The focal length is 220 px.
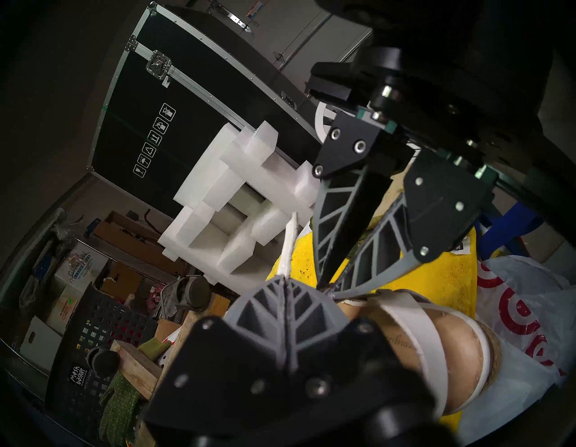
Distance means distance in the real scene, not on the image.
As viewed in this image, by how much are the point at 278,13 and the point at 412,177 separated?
312.3 cm

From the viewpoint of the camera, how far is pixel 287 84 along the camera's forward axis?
1.316 m

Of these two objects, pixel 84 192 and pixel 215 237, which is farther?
pixel 84 192

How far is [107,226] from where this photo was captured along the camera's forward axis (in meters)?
2.299

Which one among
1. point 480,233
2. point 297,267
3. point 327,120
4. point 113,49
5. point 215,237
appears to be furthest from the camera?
point 113,49

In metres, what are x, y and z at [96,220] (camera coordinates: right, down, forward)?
(-2.215, -0.010, 2.261)

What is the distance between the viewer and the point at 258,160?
0.793 meters

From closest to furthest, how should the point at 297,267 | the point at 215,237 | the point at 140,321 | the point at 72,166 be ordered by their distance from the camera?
1. the point at 297,267
2. the point at 140,321
3. the point at 215,237
4. the point at 72,166

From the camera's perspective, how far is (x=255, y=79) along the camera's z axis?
2.947 ft

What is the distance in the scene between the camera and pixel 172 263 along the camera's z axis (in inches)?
97.58

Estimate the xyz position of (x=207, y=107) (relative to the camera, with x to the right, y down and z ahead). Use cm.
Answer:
(-37.1, -53.2, 97.3)

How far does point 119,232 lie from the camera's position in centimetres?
238.3

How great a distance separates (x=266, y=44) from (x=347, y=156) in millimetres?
3086

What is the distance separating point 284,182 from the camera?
867mm

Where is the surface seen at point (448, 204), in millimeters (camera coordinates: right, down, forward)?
(56, -6, 71)

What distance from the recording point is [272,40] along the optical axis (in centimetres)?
232.8

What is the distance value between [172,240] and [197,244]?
0.417 feet

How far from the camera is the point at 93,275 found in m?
1.631

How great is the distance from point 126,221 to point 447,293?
3.231m

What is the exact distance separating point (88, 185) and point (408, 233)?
3.509m

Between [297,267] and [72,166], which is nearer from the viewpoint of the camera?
[297,267]

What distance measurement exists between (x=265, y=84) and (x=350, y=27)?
85.96 inches

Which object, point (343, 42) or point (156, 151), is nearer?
point (156, 151)
